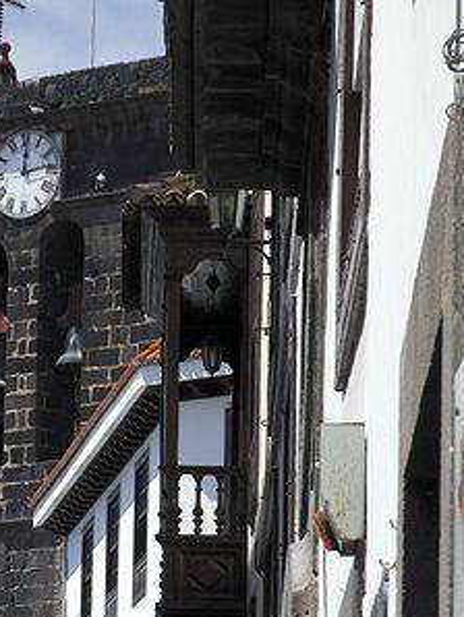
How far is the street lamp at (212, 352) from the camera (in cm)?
2634.4
